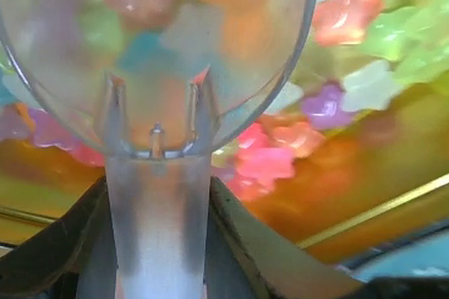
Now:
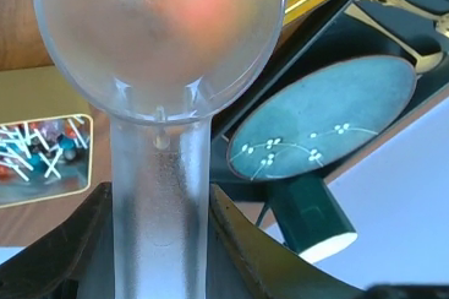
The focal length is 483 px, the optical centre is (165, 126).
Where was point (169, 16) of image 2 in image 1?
moved
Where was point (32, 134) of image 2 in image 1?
hidden
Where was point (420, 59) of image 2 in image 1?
out of view
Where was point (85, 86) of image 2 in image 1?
moved
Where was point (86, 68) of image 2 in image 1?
moved
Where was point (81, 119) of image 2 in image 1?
hidden
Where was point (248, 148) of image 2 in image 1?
hidden
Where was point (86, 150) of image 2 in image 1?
hidden
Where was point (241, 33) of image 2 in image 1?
moved
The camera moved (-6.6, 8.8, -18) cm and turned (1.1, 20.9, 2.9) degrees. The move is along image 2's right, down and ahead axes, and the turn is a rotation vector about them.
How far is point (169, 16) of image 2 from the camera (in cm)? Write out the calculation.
In image 1: it moved, so can't triangulate
Estimated depth ≈ 11.1 cm
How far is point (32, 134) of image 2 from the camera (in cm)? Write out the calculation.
In image 1: hidden, so can't triangulate
Estimated depth ≈ 40.1 cm
